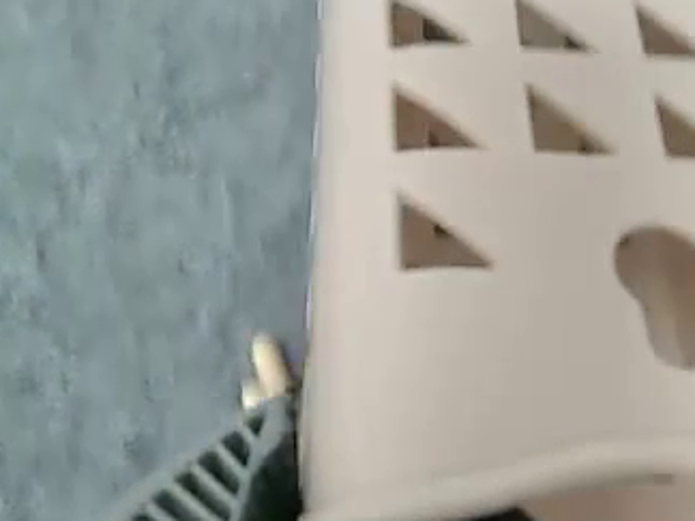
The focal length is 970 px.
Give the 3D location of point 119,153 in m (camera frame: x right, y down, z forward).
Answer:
(-0.054, -0.025, 0.234)

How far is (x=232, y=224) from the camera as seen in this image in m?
0.228

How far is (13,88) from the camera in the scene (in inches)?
9.43

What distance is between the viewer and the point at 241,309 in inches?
8.69

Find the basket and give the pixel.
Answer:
(693, 101)

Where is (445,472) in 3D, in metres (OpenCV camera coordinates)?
(0.010, 0.023, 0.102)

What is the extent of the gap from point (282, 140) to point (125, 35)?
0.048m

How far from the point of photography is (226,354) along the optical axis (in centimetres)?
21.7

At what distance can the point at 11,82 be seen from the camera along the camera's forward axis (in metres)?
0.240

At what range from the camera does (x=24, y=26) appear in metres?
0.246

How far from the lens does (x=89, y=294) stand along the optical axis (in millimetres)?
222

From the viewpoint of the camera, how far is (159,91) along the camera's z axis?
0.789 ft

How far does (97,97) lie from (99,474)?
90mm
